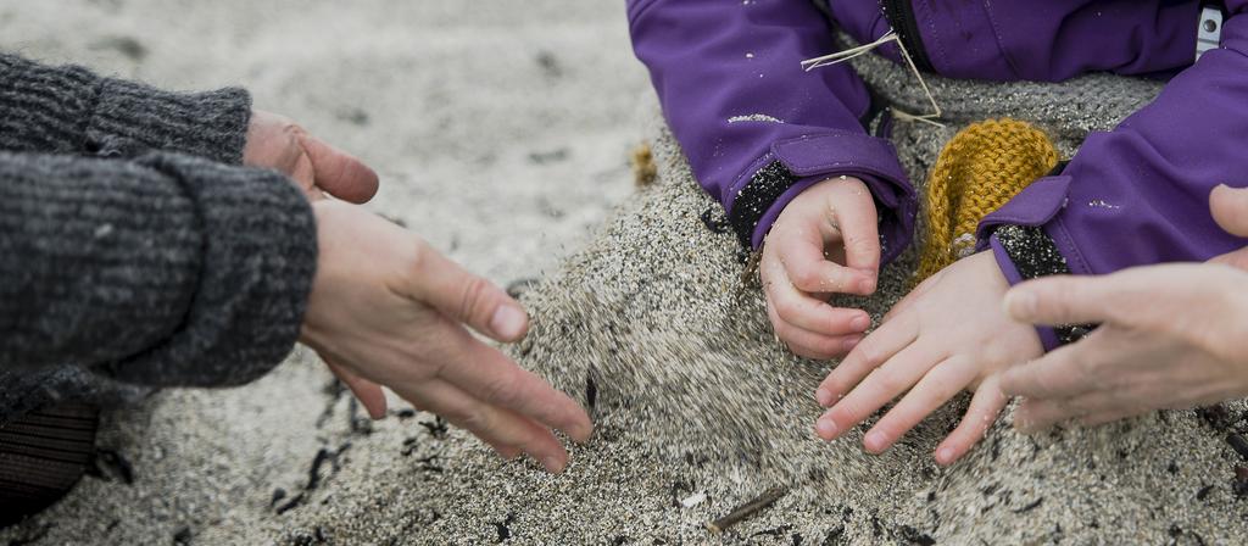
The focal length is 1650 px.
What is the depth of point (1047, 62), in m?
1.03
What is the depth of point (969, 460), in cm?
90.8
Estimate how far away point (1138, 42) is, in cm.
101.8
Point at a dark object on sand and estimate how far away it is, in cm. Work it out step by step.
Position in the image: (746, 510)
Opposite edges: (711, 530), (786, 489)
Apparent size = sqrt((786 - 711)^2 + (530 - 489)^2) = 85 px
Real size ≈ 4.9 cm
Distance from the camera = focal length * real size / apparent size = 1650 * 4.9 / 85 = 95.1 cm
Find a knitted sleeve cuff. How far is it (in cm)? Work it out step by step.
Position in the image: (234, 278)
Opposite edges: (206, 385), (263, 171)
Apparent size = sqrt((263 - 206)^2 + (385 - 171)^2) = 221 px
Real size ≈ 10.8 cm
Distance from the camera = focal length * real size / apparent size = 1650 * 10.8 / 221 = 80.6 cm
